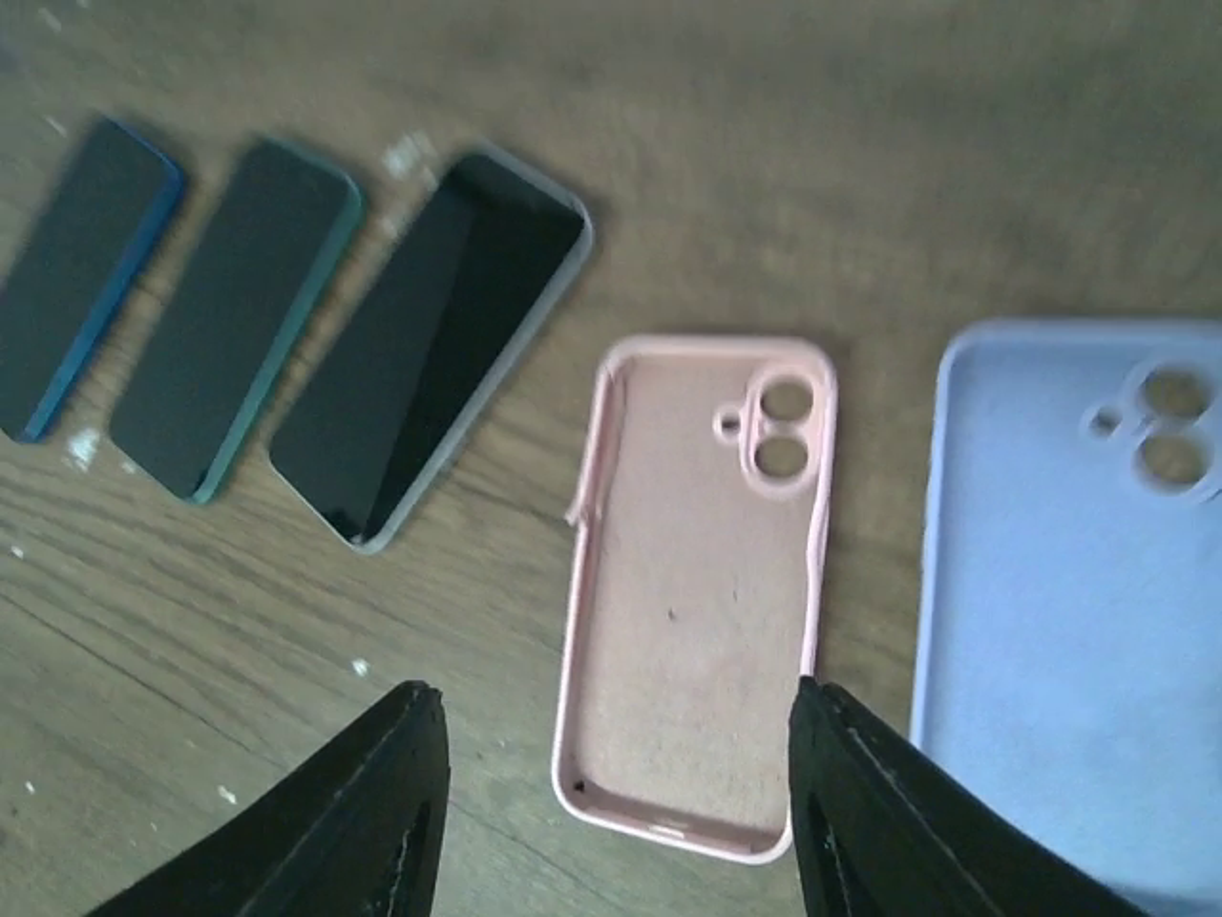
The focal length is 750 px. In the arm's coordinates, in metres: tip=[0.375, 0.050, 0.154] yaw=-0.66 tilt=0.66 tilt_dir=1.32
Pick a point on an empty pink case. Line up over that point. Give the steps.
Empty pink case: at (697, 591)
Where the gripper would land: (752, 640)
Gap right in the image ≈ -0.017 m
Gap up in the image ≈ 0.015 m
Image right, in the arm's axes = (cos(yaw), sin(yaw)) = (cos(-0.66), sin(-0.66)) = (0.790, -0.613)
Image up, in the arm's axes = (-sin(yaw), cos(yaw)) = (0.613, 0.790)
Move = gap right × image right + gap up × image up = -0.017 × (0.790, -0.613) + 0.015 × (0.613, 0.790) = (-0.004, 0.022) m
Goal = tip + move = (0.375, 0.050) + (-0.004, 0.022) = (0.371, 0.072) m
Distance to move = √((-0.004)² + 0.022²) = 0.022 m
Lined up before the move (within 0.02 m)? 0.022 ≥ 0.02, so no
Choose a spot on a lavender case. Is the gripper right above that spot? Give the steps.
Lavender case: at (1079, 591)
Where the gripper would land: (752, 640)
Gap right in the image ≈ 0.090 m
Gap up in the image ≈ 0.016 m
Image right, in the arm's axes = (cos(yaw), sin(yaw)) = (cos(-0.66), sin(-0.66)) = (0.790, -0.613)
Image up, in the arm's axes = (-sin(yaw), cos(yaw)) = (0.613, 0.790)
Move = gap right × image right + gap up × image up = 0.090 × (0.790, -0.613) + 0.016 × (0.613, 0.790) = (0.081, -0.043) m
Goal = tip + move = (0.375, 0.050) + (0.081, -0.043) = (0.456, 0.007) m
Distance to move = √(0.081² + (-0.043)²) = 0.092 m
Lined up (within 0.02 m)? 0.092 ≥ 0.02, so no
